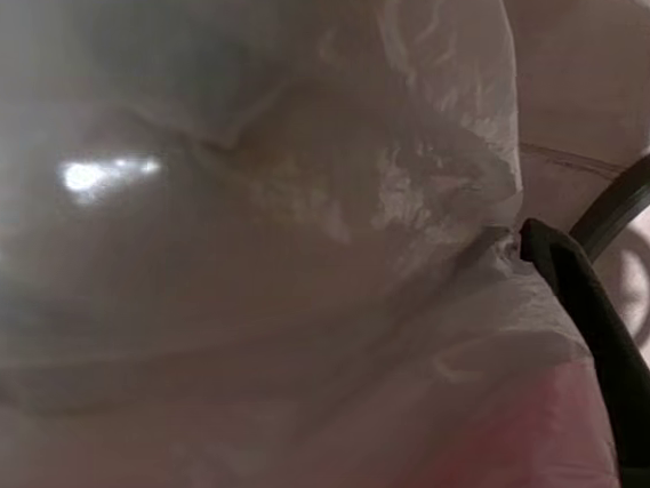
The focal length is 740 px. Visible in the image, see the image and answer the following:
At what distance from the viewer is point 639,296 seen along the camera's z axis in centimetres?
31.7

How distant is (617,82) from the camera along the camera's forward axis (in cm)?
29.1

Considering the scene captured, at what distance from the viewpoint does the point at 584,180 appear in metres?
0.31

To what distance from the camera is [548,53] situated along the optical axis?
0.29m

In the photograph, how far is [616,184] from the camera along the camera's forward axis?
0.997 feet

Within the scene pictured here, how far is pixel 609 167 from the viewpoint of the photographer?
0.993 feet
